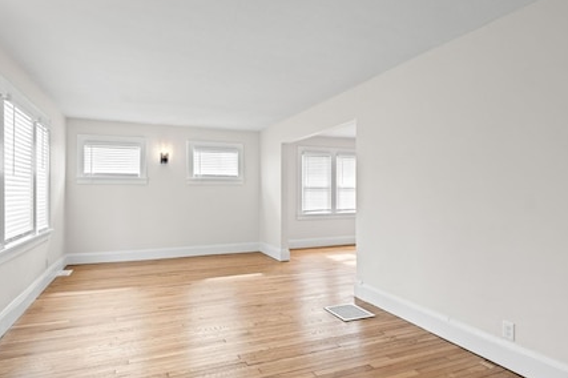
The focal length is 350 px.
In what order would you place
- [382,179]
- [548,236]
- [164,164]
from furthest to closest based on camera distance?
[164,164], [382,179], [548,236]

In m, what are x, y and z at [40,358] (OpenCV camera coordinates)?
(-1.88, 1.31, 2.58)

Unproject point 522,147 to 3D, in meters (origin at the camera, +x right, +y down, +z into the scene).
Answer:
(1.67, -0.29, 2.54)

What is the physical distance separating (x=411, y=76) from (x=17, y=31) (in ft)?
11.3

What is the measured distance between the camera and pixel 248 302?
13.1 feet

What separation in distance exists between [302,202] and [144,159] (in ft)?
11.3

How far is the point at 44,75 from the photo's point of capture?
147 inches

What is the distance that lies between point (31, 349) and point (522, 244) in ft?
12.6

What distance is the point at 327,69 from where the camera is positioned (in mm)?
3682

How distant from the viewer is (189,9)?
244 centimetres

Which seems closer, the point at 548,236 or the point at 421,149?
the point at 548,236

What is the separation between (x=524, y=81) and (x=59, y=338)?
421 centimetres

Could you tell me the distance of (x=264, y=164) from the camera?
7.09m

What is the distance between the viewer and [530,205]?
2.49 m

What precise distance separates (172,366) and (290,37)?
274 centimetres

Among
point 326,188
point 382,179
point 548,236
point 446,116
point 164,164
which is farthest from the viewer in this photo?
point 326,188

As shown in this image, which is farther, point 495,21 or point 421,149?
point 421,149

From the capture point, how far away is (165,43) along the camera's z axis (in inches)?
116

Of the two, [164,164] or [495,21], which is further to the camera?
[164,164]

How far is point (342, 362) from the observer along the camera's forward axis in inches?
104

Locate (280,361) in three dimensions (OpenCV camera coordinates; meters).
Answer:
(-0.04, 1.31, 2.64)

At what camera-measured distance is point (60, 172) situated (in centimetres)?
533

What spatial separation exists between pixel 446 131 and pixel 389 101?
0.82m
